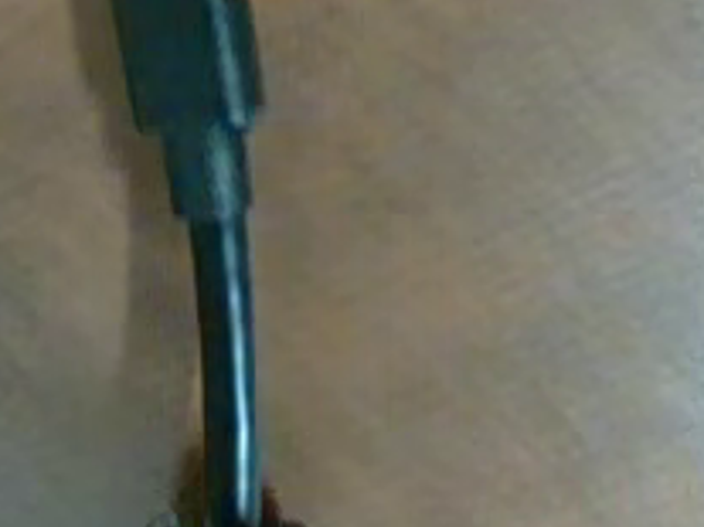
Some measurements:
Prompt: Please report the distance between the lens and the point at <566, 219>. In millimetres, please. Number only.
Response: 93

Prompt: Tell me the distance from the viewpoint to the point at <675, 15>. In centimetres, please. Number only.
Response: 8.9

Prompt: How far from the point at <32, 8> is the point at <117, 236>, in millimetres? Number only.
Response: 20

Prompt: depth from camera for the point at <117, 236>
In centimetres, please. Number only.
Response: 9.3

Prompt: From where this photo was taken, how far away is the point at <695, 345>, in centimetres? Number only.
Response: 9.7

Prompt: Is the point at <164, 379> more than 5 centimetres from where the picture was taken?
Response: yes

